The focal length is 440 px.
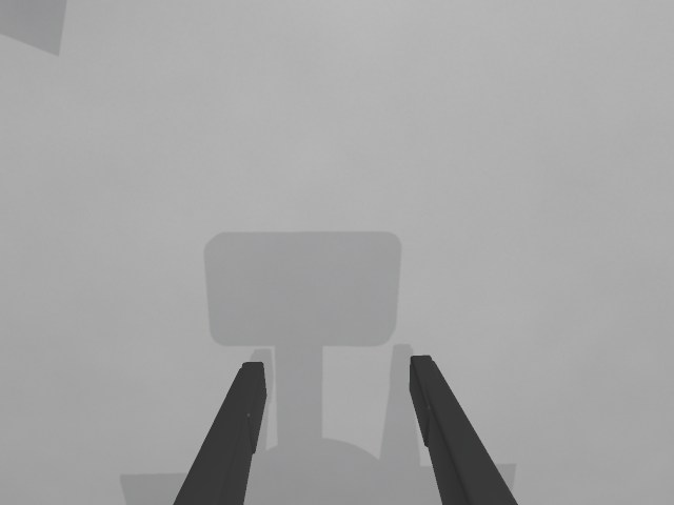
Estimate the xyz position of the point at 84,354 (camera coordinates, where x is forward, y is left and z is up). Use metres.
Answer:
(0.150, 0.086, -0.035)

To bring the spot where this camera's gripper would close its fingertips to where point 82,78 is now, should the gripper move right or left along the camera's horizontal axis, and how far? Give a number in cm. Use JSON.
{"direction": "left", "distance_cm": 6.9}

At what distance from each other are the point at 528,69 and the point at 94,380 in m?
0.17

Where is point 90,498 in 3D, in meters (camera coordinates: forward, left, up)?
(0.174, 0.098, -0.098)

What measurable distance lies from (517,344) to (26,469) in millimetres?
189

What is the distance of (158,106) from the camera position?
12.1 cm

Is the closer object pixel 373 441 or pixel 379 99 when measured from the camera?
pixel 379 99

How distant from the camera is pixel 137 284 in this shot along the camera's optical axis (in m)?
0.14

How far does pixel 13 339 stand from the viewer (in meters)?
0.15

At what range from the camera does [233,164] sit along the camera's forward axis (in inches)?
4.96

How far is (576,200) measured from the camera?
0.13 meters

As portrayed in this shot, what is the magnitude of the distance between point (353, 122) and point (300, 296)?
5.6 centimetres

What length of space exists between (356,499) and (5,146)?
0.558ft

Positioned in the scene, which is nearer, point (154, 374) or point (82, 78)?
point (82, 78)

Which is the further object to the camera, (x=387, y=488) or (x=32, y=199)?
(x=387, y=488)

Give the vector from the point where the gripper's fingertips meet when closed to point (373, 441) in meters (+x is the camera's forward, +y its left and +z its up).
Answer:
(0.040, -0.013, -0.035)

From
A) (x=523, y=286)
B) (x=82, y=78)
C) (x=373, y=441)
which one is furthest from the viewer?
(x=373, y=441)

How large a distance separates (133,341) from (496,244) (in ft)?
0.40

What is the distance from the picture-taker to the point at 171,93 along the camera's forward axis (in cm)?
11.9

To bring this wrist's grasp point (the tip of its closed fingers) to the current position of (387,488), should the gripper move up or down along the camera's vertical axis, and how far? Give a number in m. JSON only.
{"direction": "down", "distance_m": 0.057}

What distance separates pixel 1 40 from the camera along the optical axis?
11.5cm

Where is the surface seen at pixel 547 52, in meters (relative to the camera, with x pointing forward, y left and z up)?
(0.115, -0.055, 0.053)

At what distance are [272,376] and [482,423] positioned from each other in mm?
78

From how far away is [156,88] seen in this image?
119 mm

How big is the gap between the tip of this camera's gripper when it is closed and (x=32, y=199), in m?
0.10

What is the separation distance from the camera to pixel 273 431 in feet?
0.53

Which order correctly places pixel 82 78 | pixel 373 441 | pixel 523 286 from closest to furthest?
pixel 82 78 < pixel 523 286 < pixel 373 441
